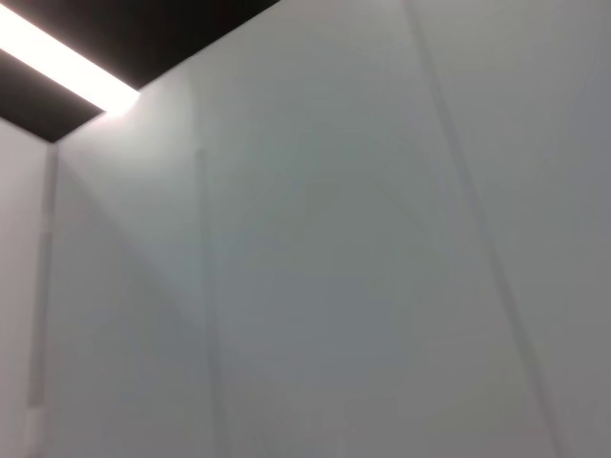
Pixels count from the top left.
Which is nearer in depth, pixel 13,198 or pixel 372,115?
Pixel 372,115
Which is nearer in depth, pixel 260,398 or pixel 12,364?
Pixel 260,398
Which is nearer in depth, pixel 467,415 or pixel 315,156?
Pixel 467,415
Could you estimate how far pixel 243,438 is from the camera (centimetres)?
72 cm
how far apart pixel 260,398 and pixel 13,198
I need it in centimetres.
69 cm
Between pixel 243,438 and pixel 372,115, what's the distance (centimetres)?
44 cm
